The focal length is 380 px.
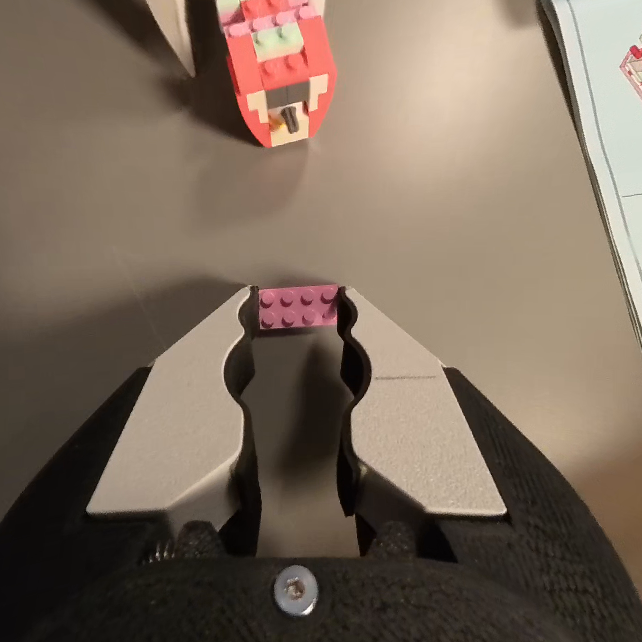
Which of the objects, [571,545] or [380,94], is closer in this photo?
[571,545]

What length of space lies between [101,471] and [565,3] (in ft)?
0.81

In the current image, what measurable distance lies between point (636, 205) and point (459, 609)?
18.5 cm

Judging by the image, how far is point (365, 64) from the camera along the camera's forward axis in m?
0.17

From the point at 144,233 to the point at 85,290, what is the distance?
3.3cm

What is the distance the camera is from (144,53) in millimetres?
167

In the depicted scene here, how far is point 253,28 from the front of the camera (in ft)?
0.42

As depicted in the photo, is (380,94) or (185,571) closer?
(185,571)

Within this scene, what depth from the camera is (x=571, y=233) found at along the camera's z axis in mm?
165

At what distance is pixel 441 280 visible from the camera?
160mm

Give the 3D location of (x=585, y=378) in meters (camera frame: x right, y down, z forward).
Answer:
(0.104, 0.023, 0.157)

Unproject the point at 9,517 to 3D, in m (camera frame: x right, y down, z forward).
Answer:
(-0.051, 0.032, 0.060)

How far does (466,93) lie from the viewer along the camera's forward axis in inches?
6.79

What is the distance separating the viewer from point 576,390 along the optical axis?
15.6 cm

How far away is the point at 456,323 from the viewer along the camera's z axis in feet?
0.52

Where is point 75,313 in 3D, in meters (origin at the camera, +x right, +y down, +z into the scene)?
(-0.100, -0.003, 0.149)

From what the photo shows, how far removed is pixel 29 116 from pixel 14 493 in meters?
0.16

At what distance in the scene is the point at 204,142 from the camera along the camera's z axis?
0.535 feet

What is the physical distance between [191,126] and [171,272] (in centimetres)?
6.5

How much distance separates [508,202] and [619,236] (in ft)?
0.15
